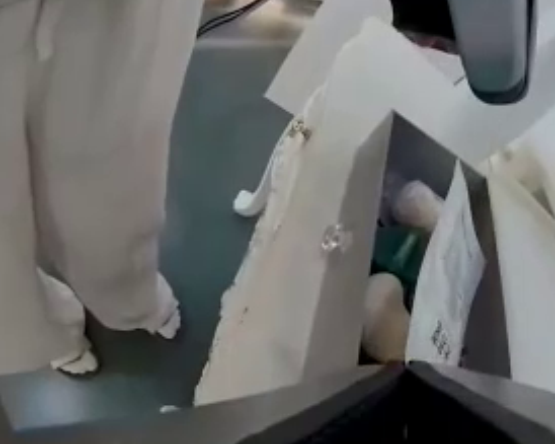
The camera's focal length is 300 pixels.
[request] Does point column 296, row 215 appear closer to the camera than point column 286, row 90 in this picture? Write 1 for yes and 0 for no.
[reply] 1
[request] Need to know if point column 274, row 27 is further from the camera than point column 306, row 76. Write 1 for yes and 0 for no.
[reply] 1
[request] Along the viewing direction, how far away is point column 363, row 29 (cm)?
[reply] 43.6 centimetres.
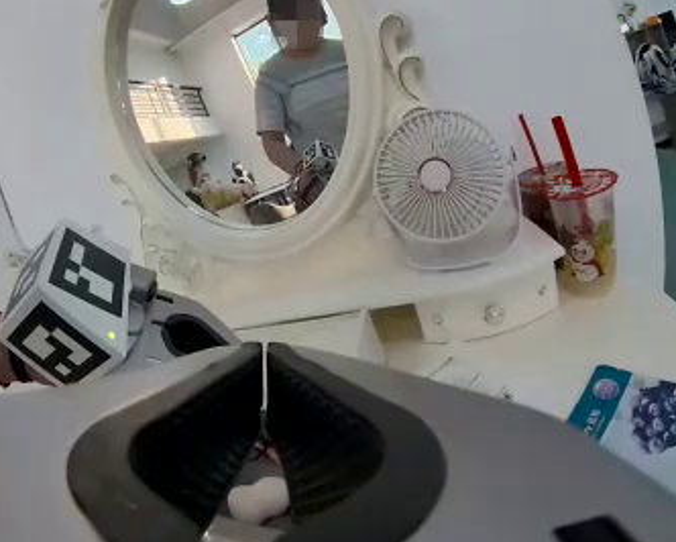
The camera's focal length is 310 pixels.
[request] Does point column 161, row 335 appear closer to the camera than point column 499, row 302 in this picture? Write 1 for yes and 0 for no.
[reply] 1
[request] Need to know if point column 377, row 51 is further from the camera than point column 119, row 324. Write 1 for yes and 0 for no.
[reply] 1
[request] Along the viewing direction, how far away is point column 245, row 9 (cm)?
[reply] 37.6 centimetres.
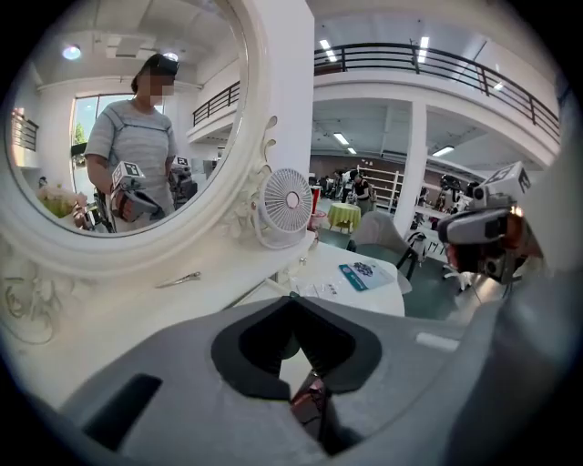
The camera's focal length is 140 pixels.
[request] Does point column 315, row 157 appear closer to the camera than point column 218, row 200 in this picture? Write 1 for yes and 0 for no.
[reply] 0
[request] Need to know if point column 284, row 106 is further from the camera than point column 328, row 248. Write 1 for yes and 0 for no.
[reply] 0
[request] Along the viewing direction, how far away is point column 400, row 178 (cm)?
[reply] 366.0 centimetres.
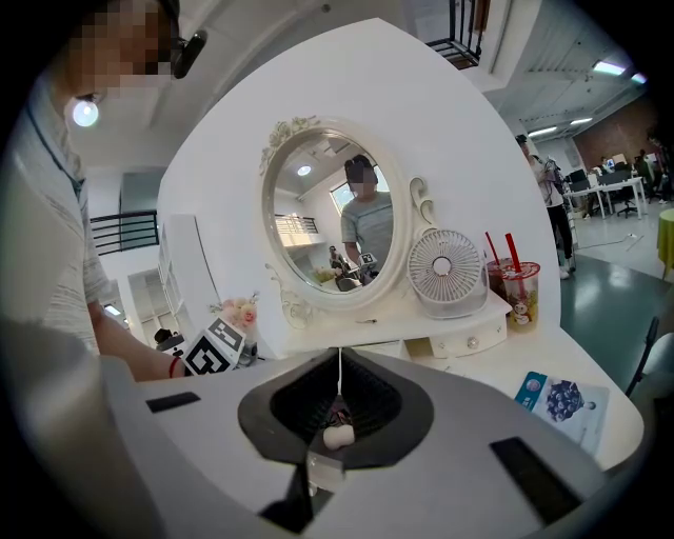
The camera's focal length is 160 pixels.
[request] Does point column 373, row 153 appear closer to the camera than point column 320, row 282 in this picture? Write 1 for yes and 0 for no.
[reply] 1
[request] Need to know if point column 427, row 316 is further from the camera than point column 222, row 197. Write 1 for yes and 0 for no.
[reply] 0
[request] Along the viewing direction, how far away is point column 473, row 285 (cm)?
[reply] 24.6 centimetres.
